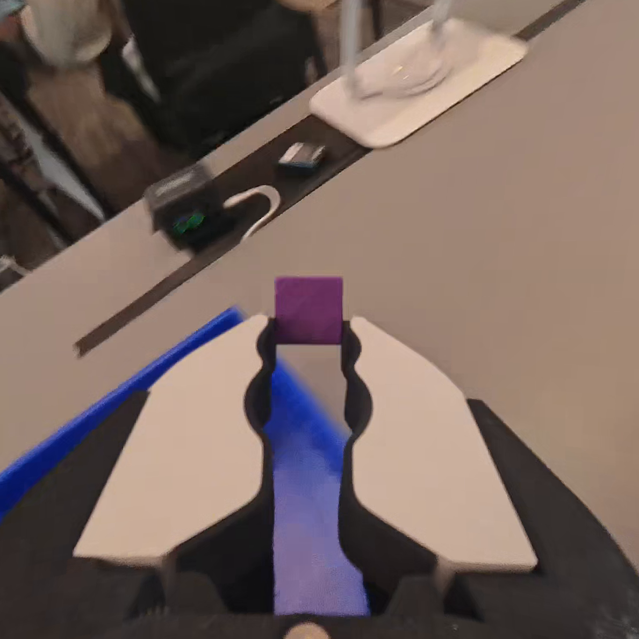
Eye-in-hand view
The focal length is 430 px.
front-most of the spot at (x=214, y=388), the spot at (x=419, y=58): spot at (x=214, y=388)
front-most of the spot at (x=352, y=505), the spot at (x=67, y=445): spot at (x=352, y=505)
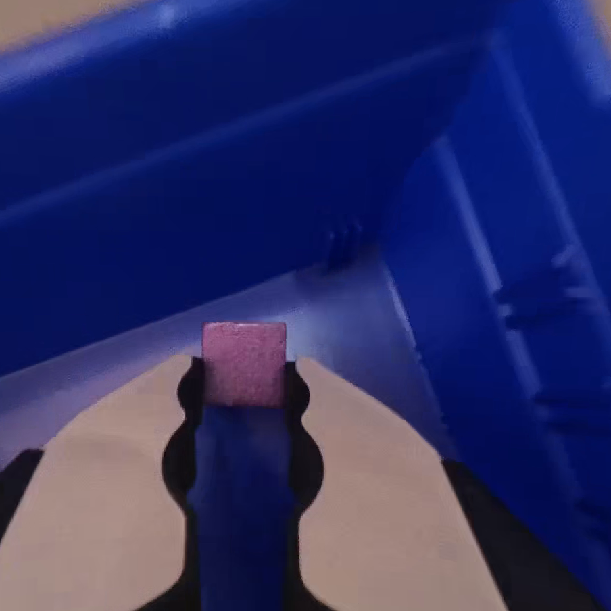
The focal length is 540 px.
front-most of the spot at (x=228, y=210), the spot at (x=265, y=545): spot at (x=228, y=210)
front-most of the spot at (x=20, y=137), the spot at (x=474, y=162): spot at (x=20, y=137)
